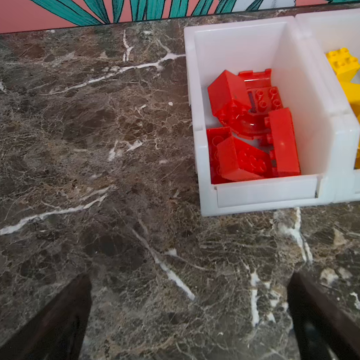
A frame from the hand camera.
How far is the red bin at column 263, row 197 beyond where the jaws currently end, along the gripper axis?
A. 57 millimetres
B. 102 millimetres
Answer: B
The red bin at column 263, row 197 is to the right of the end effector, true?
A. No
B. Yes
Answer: B
